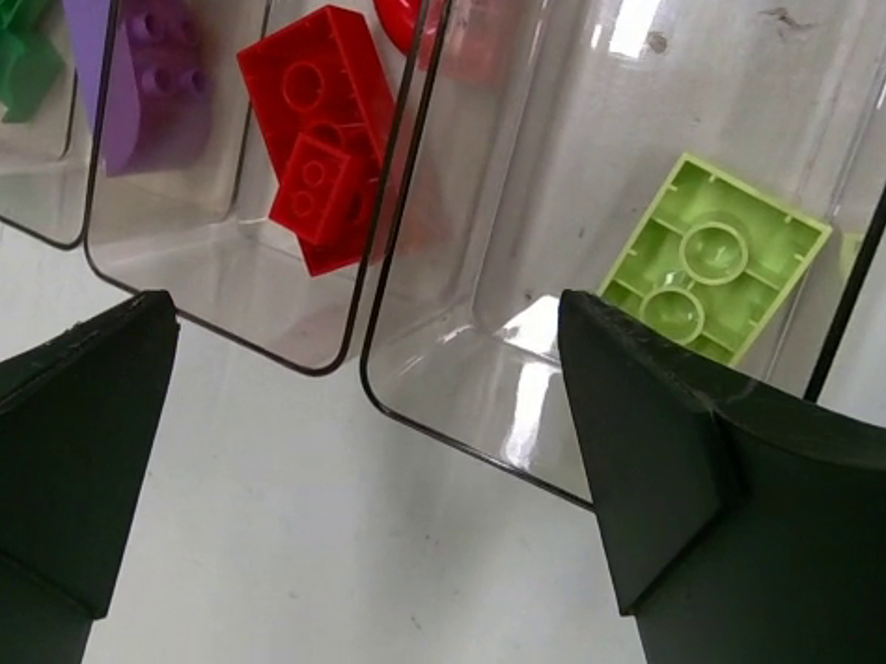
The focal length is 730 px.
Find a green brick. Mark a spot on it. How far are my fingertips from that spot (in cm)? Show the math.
Where the fingertips would meet: pixel (361, 306), depth ≈ 14.9 cm
Green brick: pixel (717, 254), depth ≈ 16.2 cm
Ahead = object depth − fingertip depth = 16.2 − 14.9 = 1.3 cm
Right of the fingertips ≈ 7.9 cm
Down from the fingertips ≈ -1.0 cm
Distance = √(ahead² + right² + down²) = √(1.3² + 7.9² + (-1.0)²) = 8.1 cm
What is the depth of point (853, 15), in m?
0.154
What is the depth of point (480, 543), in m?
0.210
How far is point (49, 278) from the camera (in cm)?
28.3
